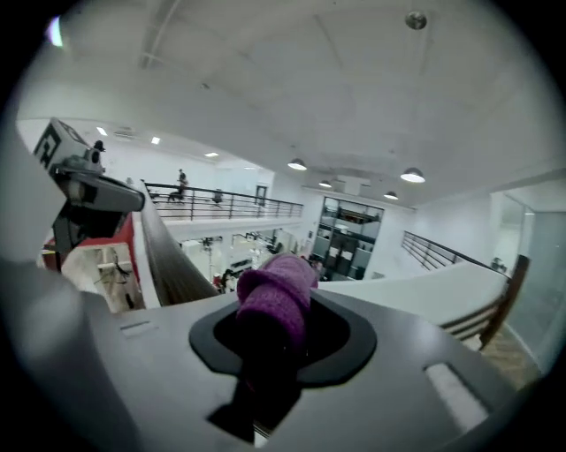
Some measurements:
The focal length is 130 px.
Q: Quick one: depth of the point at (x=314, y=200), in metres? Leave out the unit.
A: 7.84
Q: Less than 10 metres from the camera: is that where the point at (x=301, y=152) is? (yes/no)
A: yes
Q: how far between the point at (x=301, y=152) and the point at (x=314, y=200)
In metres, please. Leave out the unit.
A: 3.21
